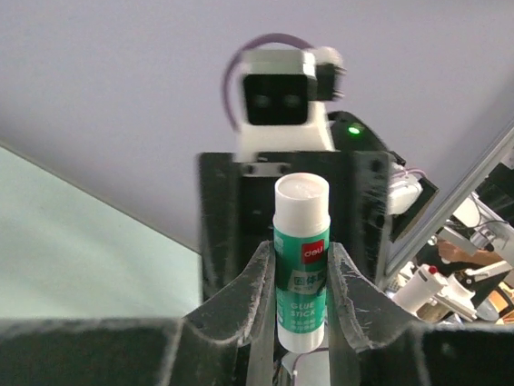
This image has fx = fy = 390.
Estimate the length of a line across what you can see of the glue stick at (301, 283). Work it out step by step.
Actual size ≈ 6.3 cm
Endpoints: (301, 173), (301, 352)
Size in the image = 352 - 173 = 179 px
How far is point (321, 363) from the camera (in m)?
0.803
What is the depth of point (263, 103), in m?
0.238
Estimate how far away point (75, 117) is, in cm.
81.4
